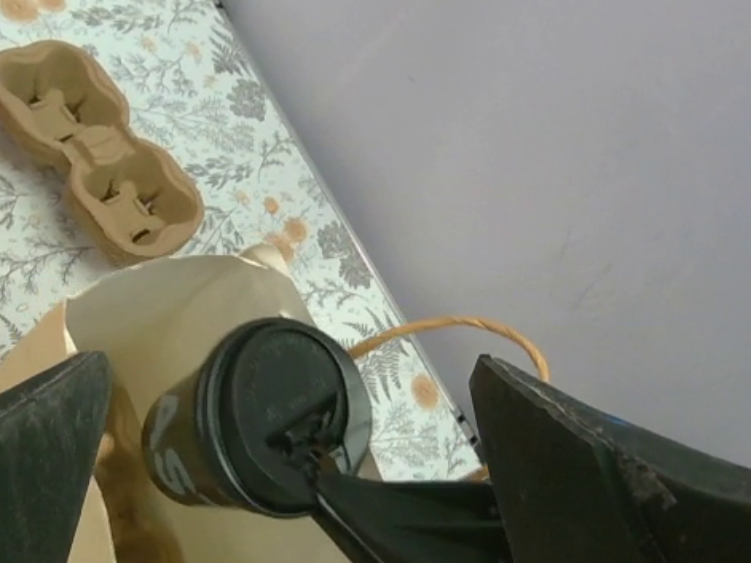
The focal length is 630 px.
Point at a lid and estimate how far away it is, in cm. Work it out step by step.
Location: (283, 391)
Edge pixels: (222, 343), (335, 470)
Size in the image = sqrt((335 - 222)^2 + (470 - 343)^2) = 170 px
Real size: about 7.5 cm
Distance = focal length * real size / size in the image = 630 * 7.5 / 170 = 27.8 cm
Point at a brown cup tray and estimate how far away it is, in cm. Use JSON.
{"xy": [48, 91], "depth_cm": 56.4}
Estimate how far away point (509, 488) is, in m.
0.124
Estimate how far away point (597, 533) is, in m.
0.089
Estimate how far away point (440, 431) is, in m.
0.717
